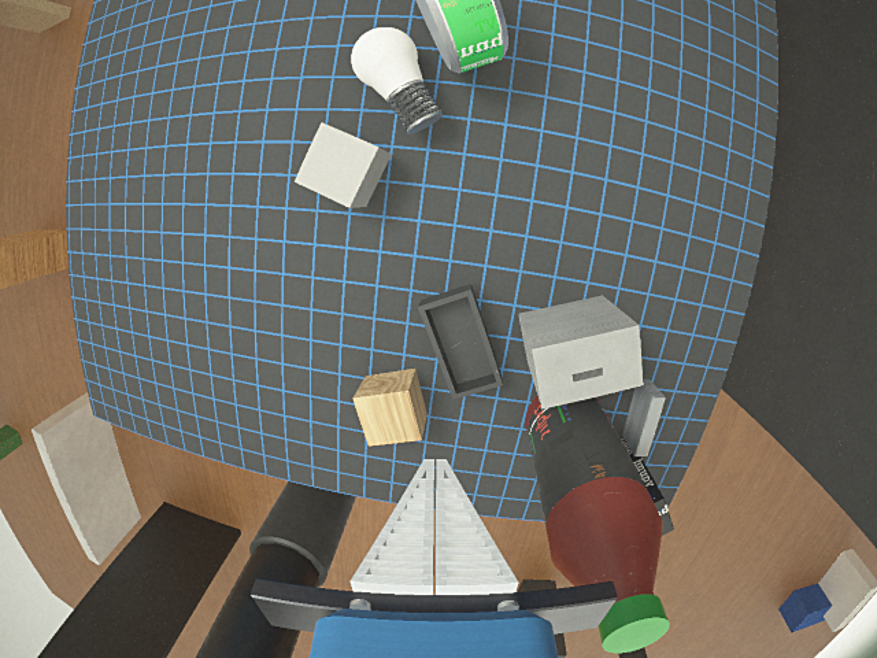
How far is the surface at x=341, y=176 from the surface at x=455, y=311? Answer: 119 mm
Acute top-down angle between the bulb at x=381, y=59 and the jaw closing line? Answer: 60°
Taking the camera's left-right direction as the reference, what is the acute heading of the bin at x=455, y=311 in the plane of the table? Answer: 70°
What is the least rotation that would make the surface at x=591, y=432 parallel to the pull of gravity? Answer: 0°
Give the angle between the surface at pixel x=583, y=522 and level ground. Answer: 66°
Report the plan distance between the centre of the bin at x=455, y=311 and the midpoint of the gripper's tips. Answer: 9 mm
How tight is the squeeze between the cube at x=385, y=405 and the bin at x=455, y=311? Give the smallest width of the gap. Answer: 22 mm
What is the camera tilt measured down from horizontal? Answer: 71°
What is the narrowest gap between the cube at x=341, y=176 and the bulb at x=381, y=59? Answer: 18 mm
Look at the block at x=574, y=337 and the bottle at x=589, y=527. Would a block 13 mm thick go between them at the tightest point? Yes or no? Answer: yes
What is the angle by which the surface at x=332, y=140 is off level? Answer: 0°
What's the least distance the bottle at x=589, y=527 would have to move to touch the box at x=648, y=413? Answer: 23 mm
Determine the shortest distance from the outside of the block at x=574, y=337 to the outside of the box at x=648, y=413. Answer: 40 mm
